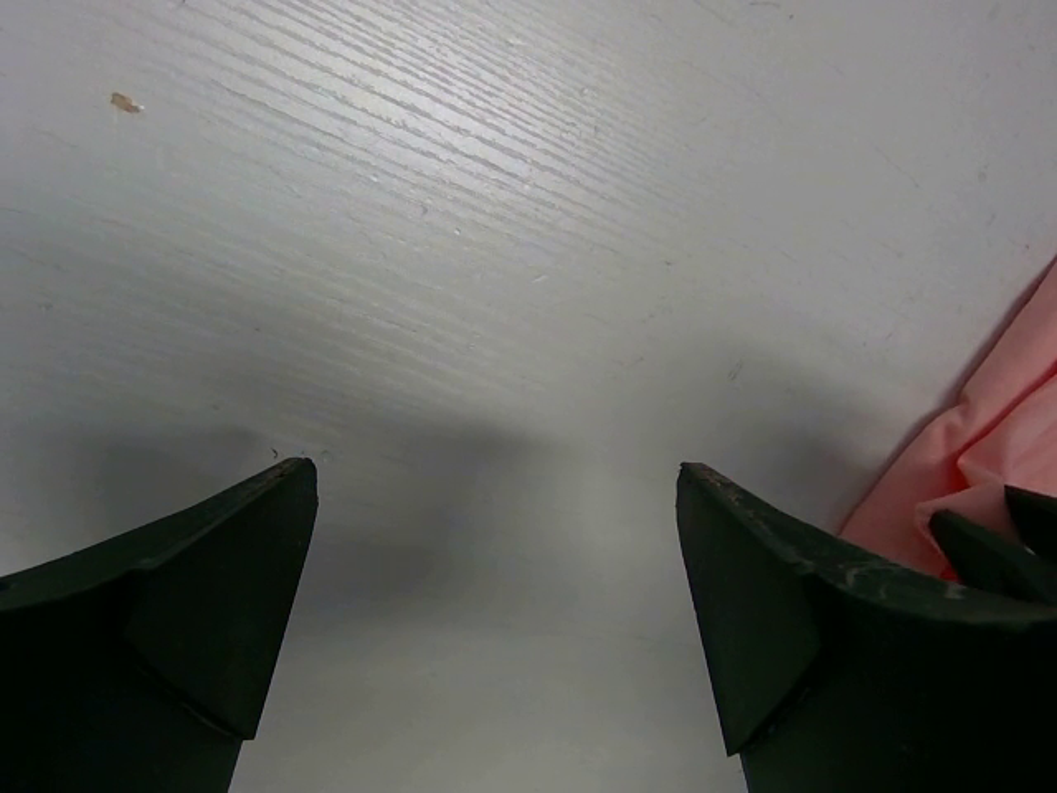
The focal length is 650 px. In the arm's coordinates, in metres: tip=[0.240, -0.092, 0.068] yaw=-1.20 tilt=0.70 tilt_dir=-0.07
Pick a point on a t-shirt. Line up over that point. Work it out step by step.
T-shirt: at (991, 438)
Going straight down, the gripper lands at: (437, 410)
Offset right in the picture: about 0.216 m
Offset up in the picture: about -0.024 m
Picture right, in the arm's axes = (cos(yaw), sin(yaw)) = (cos(-1.20), sin(-1.20)) = (0.362, -0.932)
Picture up, in the arm's axes = (-sin(yaw), cos(yaw)) = (0.932, 0.362)
Move = offset right * picture right + offset up * picture up = 0.216 * (0.362, -0.932) + (-0.024) * (0.932, 0.362) = (0.056, -0.210) m
Goal = tip + move = (0.240, -0.092) + (0.056, -0.210) = (0.296, -0.302) m
Length of the move = sqrt(0.056^2 + (-0.210)^2) = 0.217 m
Lined up to begin with (within 0.02 m)? 0.217 >= 0.02, so no
